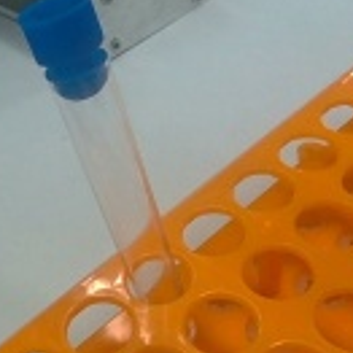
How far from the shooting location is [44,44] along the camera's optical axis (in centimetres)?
11.4

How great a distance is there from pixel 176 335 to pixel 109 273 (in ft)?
0.094

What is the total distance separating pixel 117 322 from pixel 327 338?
5.3 centimetres

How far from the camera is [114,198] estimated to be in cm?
14.6

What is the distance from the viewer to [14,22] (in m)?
0.409

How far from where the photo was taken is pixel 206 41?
35.6 cm

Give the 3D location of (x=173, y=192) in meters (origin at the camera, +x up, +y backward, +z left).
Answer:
(-0.007, -0.265, 0.002)

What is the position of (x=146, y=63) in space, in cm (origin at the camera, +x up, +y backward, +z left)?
(6.7, -34.8, 1.9)

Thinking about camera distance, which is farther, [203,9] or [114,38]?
[203,9]

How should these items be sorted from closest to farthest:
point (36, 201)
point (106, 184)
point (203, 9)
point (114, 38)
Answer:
point (106, 184) < point (36, 201) < point (114, 38) < point (203, 9)

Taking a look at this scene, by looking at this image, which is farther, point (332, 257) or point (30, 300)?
point (30, 300)

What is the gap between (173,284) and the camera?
6.54 inches

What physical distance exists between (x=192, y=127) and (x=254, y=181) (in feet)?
0.269

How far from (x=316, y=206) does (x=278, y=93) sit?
13.7 cm

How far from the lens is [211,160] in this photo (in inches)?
10.92

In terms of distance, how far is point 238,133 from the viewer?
29.0 cm

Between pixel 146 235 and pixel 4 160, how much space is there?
0.162 m

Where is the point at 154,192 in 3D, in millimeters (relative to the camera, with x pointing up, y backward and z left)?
(-7, -266, 11)

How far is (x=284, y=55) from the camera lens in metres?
0.336

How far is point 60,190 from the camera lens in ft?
0.897

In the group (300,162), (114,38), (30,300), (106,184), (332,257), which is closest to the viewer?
(106,184)

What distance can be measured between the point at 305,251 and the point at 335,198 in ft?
0.074
